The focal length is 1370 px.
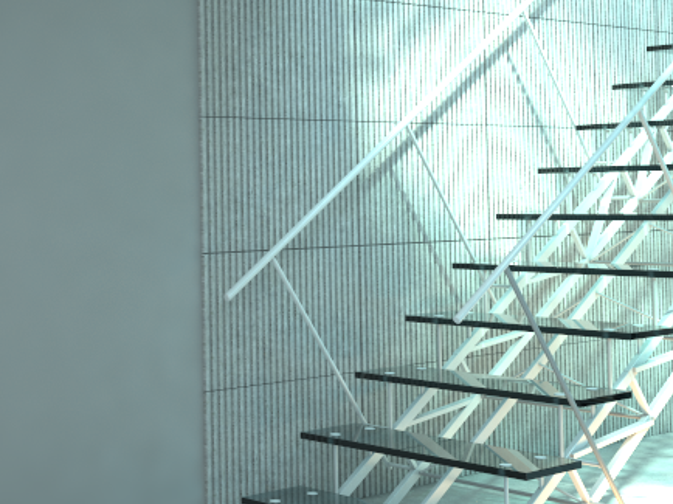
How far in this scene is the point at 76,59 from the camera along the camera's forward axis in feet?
12.2

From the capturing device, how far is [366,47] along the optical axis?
4511 mm

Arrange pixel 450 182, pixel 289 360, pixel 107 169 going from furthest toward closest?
pixel 450 182 > pixel 289 360 > pixel 107 169

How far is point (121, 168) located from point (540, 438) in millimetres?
2100

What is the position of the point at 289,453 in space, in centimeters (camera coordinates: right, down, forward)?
(-15, 62, 430)

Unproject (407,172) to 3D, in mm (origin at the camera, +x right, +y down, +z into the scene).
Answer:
(235, -267, 4658)

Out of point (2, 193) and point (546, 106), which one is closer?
point (2, 193)

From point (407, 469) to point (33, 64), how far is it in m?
1.75

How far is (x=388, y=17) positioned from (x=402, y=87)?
24 cm

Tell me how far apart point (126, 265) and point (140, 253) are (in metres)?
0.06

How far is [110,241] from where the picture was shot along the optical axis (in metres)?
3.82

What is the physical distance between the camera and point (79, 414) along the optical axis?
3763 millimetres

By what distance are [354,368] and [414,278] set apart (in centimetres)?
40

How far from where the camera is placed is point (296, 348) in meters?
4.31

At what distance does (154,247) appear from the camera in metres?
3.93

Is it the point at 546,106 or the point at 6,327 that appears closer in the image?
the point at 6,327

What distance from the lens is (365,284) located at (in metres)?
4.53

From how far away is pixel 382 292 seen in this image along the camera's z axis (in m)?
4.59

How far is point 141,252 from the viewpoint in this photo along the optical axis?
3.90 meters

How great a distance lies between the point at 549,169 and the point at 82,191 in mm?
1876

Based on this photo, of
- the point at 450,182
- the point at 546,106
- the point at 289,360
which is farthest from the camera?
the point at 546,106

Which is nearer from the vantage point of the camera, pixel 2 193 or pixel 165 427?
pixel 2 193

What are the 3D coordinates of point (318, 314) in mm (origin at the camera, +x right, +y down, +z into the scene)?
(-59, 193, 4382)
